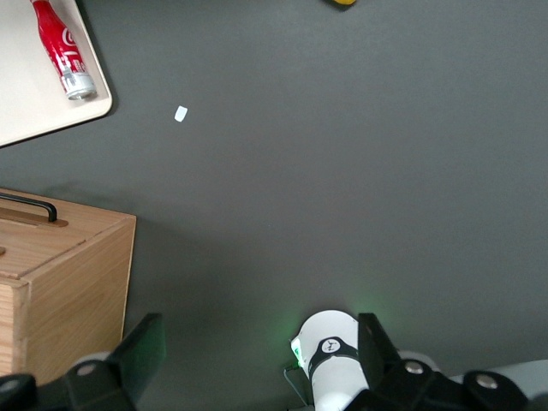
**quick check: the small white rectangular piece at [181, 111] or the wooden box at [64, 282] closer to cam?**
From the camera's viewpoint, the closer of the small white rectangular piece at [181, 111] and the wooden box at [64, 282] is the wooden box.

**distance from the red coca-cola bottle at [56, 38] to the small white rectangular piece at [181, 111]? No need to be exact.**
The distance from the red coca-cola bottle at [56, 38] to the small white rectangular piece at [181, 111] is 0.25 m.

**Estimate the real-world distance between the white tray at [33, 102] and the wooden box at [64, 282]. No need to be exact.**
The Euclidean distance from the white tray at [33, 102] to the wooden box at [64, 282] measures 0.40 m.

